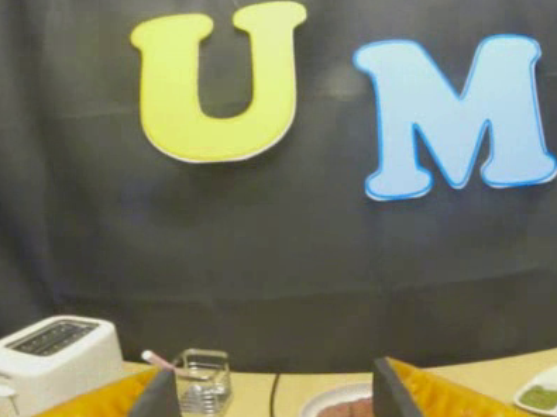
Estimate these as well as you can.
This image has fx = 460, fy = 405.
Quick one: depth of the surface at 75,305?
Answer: The depth at the surface at 75,305 is 34 inches.
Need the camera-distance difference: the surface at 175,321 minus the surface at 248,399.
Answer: From the camera, the surface at 175,321 is more distant than the surface at 248,399 by 6 inches.
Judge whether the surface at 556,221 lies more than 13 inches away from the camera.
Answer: Yep
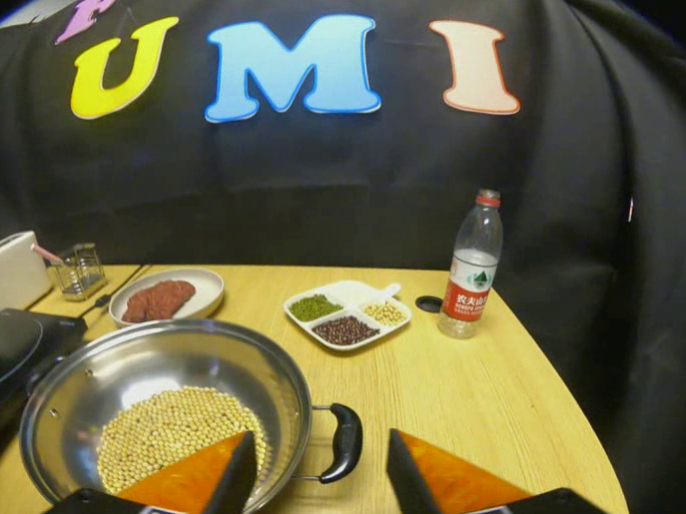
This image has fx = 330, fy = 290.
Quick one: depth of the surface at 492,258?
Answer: The depth at the surface at 492,258 is 15 inches.
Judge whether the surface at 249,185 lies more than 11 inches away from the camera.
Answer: Yep
